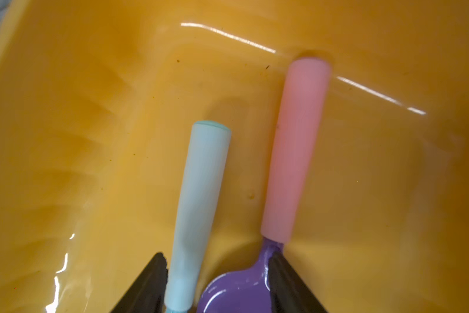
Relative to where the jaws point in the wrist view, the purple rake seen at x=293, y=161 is 0.035 m up.
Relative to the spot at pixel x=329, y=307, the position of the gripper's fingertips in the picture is higher.
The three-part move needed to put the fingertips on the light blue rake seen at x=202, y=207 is 0.010 m to the left, 0.015 m up and 0.020 m forward.
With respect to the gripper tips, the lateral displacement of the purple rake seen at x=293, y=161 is 0.040 m to the right.
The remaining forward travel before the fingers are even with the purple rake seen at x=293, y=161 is 0.033 m.
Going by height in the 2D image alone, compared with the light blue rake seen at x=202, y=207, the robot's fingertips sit lower.
